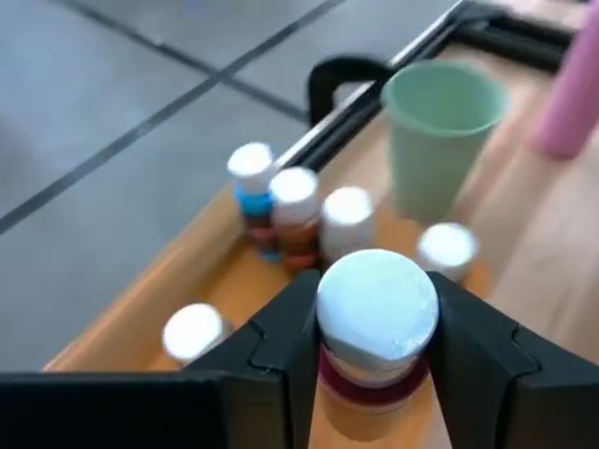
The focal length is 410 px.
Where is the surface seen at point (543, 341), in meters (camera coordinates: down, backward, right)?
(0.020, -0.065, 0.042)

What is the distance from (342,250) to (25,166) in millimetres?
1901

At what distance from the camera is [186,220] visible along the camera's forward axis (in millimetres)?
1482

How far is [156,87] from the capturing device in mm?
2017

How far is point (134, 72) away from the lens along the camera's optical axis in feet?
6.922

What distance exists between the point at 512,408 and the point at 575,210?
1.122 feet

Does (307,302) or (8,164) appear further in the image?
(8,164)

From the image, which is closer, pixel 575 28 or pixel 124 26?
pixel 575 28

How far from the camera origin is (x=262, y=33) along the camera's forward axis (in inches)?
88.79

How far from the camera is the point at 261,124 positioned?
1.770 m

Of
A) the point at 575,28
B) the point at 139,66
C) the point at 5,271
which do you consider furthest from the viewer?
the point at 139,66

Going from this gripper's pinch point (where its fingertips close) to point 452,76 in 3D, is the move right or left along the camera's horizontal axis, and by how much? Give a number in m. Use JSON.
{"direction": "right", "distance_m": 0.096}

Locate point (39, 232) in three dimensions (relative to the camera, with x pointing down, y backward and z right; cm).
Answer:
(3.0, -151.3, -92.2)

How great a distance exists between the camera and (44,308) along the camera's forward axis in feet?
4.318

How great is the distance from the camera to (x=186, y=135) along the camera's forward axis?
1.776m

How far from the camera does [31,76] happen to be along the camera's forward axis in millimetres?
2157

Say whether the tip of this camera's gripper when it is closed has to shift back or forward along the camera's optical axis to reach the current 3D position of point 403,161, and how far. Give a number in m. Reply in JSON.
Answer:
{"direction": "forward", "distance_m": 0.186}

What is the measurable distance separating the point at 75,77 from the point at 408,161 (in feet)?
7.534

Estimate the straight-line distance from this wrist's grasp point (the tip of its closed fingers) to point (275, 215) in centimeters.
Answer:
14.9

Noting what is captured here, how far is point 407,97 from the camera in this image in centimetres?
30.2

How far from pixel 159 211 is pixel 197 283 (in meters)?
1.293

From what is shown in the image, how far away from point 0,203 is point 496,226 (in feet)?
5.997

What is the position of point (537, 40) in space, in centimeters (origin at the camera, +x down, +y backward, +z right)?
(-23.4, -48.7, 30.2)

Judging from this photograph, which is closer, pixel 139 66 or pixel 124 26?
pixel 139 66

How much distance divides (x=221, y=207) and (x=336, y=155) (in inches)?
5.36

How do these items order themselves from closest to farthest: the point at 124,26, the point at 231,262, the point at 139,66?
the point at 231,262 → the point at 139,66 → the point at 124,26

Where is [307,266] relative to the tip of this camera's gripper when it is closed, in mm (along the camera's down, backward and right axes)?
(9, -170, -14)
